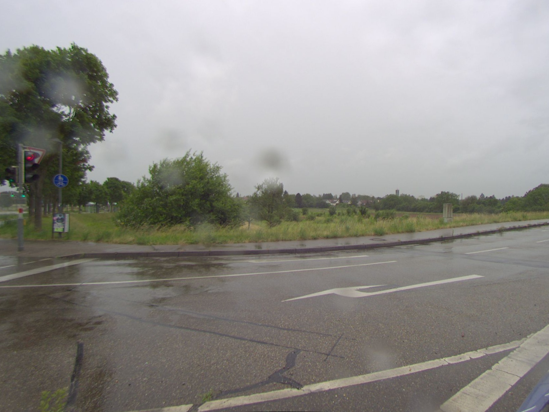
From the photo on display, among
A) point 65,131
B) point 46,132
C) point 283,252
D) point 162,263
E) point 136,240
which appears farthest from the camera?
point 46,132

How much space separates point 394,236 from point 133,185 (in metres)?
18.7

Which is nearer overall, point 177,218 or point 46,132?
point 46,132

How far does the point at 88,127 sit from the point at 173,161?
7.03 m

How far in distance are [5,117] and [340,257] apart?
15407 mm

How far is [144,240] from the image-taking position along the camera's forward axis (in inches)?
542

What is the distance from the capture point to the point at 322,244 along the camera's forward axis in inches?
498

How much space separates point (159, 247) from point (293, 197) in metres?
37.9

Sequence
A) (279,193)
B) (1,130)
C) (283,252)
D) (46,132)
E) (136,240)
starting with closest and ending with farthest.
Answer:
(283,252) < (136,240) < (1,130) < (46,132) < (279,193)

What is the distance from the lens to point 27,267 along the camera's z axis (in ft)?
30.2

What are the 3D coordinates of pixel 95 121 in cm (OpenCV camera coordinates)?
(-1029, -469, 1992)

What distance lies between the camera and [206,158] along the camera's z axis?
73.9ft

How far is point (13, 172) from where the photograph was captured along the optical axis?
1236 centimetres

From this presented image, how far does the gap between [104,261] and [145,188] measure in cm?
1234

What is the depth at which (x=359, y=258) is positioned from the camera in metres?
10.1

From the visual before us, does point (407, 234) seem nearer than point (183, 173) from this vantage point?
Yes

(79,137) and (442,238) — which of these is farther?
(79,137)

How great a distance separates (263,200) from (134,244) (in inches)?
1351

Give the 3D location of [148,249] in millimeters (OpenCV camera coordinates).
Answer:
(-4241, 1409, 11634)

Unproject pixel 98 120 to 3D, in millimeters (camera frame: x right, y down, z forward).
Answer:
(-9989, -4688, 19655)

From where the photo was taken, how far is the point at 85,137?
1811 cm

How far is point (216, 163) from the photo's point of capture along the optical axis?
24.1 metres

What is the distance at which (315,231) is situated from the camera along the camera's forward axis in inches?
609
